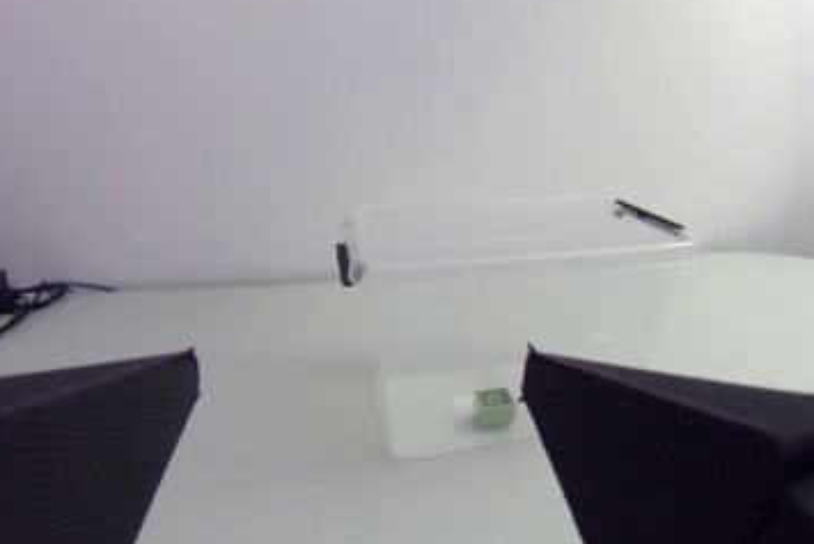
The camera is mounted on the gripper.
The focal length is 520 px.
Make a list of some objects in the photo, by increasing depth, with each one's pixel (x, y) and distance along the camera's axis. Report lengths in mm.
clear plastic box: [455, 294], 340 mm
small green box: [494, 407], 402 mm

